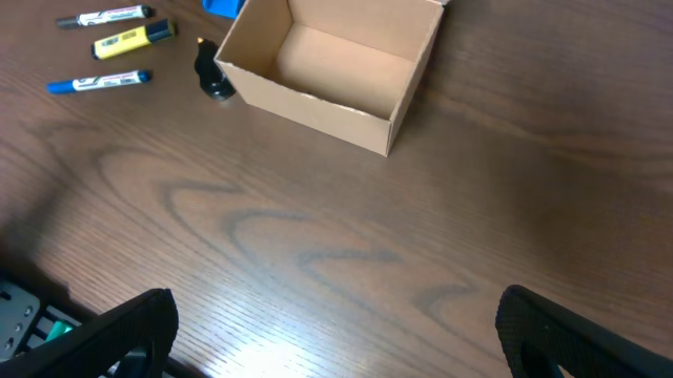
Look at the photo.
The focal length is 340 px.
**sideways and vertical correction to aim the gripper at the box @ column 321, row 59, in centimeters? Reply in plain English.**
The in-plane displacement between the gripper axis and the box @ column 321, row 59 amounts to 1.9 cm to the left and 4.0 cm up.

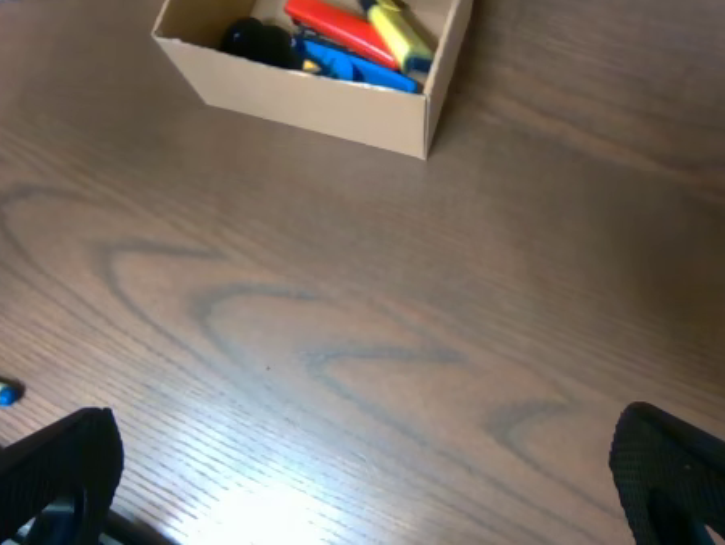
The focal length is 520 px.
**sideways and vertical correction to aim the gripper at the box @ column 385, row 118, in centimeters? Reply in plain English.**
The in-plane displacement between the gripper axis and the box @ column 385, row 118 amounts to 1.5 cm to the right and 0.6 cm up.

